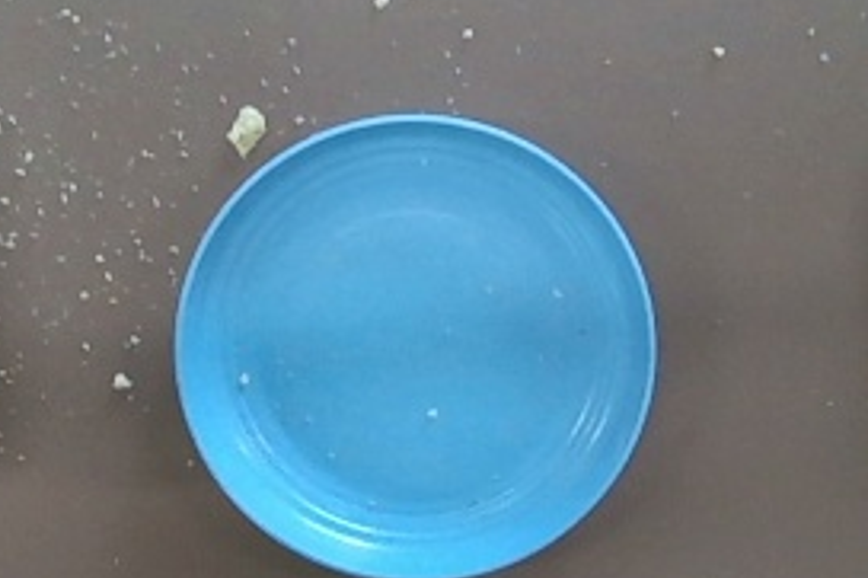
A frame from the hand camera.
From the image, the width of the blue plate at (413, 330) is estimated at 197 mm.
